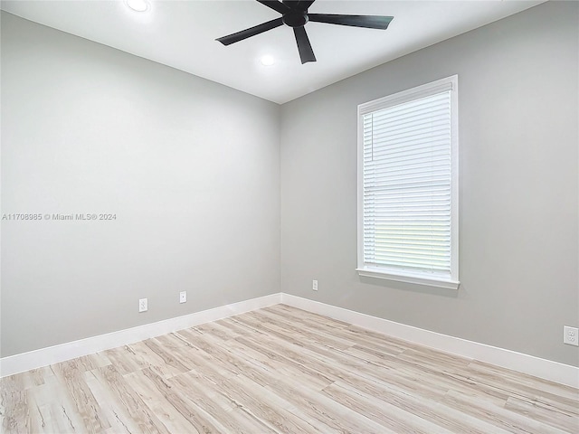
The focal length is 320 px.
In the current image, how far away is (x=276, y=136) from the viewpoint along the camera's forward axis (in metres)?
4.54

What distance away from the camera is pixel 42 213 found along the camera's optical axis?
8.64 ft

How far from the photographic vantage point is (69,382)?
2352mm

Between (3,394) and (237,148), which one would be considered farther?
(237,148)

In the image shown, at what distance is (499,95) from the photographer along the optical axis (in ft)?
8.50

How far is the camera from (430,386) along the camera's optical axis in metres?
2.28

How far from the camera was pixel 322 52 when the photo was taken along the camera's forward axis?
3.13 metres

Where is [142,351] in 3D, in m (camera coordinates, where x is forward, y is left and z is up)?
(2.91, 1.36, -1.24)

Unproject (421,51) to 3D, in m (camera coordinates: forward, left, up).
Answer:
(3.06, -1.27, 1.60)

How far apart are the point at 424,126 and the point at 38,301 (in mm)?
3737

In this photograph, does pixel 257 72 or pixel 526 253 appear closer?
pixel 526 253

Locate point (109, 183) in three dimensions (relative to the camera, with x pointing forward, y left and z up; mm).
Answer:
(2992, 1710, 313)

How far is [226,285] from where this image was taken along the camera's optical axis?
3.92 meters

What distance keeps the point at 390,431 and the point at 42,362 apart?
2.72 metres

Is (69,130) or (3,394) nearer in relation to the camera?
(3,394)

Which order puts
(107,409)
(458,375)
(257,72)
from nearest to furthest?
(107,409) → (458,375) → (257,72)

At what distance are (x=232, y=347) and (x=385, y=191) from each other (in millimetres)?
2207

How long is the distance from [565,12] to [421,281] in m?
2.35

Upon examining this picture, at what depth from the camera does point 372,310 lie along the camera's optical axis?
3.43 meters

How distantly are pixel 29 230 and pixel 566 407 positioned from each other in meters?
4.07

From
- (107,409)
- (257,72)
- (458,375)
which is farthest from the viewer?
(257,72)

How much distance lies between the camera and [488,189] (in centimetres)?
265

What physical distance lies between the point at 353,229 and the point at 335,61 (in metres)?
1.83
